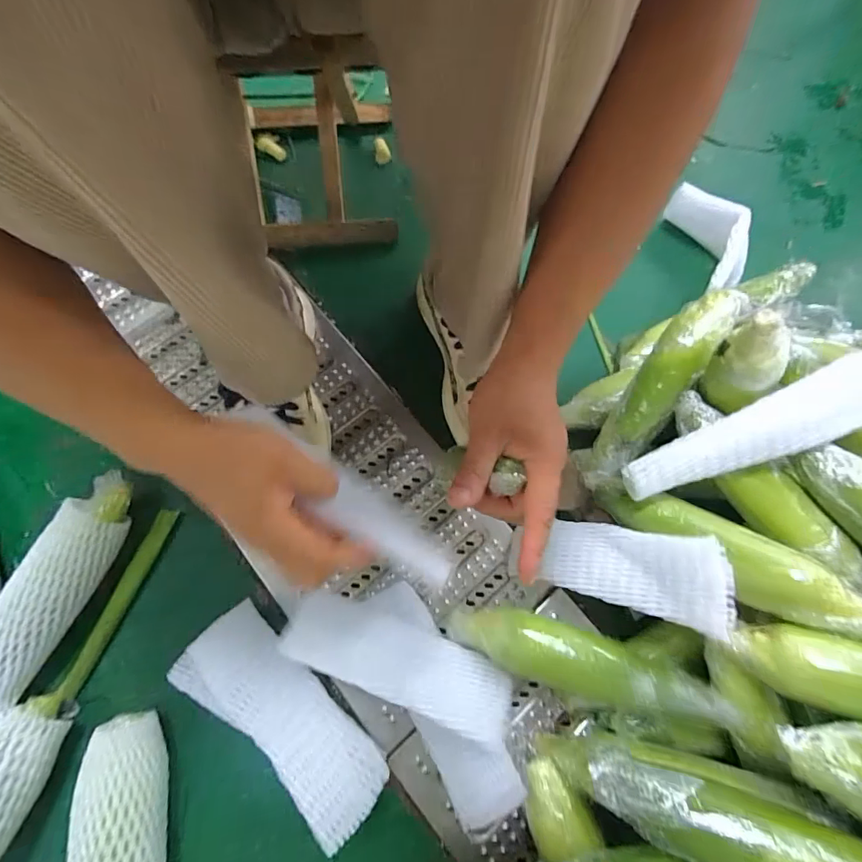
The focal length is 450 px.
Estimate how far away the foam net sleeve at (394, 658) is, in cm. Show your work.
Opposite edges: (294, 613), (510, 710)
Physical span: about 21.5 cm
Apparent span = sqrt((510 - 294)^2 + (710 - 613)^2) = 237 px
Depth = focal length * physical span / apparent span = 450 * 21.5 / 237 = 40.8 cm
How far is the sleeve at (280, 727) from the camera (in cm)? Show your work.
Opposite edges: (202, 633), (368, 817)
Physical span: about 22.1 cm
Apparent span = sqrt((368 - 202)^2 + (817 - 633)^2) = 248 px
Depth = focal length * physical span / apparent span = 450 * 22.1 / 248 = 40.1 cm
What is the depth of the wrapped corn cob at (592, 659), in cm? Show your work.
Opposite edges: (451, 617), (740, 722)
Physical span: about 28.0 cm
Apparent span = sqrt((740 - 451)^2 + (722 - 617)^2) = 307 px
Depth = focal length * physical span / apparent span = 450 * 28.0 / 307 = 41.0 cm
